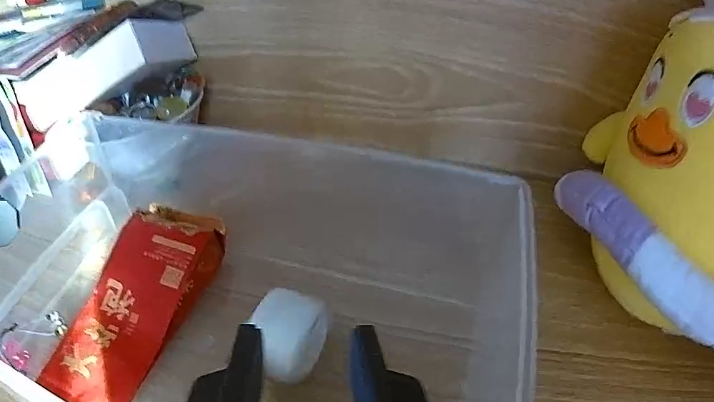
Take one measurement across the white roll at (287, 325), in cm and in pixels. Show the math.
Physical size ≈ 3.8 cm
Edge pixels: (269, 379), (299, 293)
Size in the image = √((299 − 269)² + (379 − 293)²) = 91 px
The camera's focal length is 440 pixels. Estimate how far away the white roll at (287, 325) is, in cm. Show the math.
Depth = focal length × physical size ÷ size in the image = 440 × 3.8 ÷ 91 = 18.4 cm
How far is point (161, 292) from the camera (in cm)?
21.4
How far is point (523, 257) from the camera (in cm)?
14.9
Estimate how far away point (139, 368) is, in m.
0.196
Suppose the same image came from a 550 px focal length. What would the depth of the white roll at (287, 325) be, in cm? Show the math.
Depth = focal length × physical size ÷ size in the image = 550 × 3.8 ÷ 91 = 23.0 cm
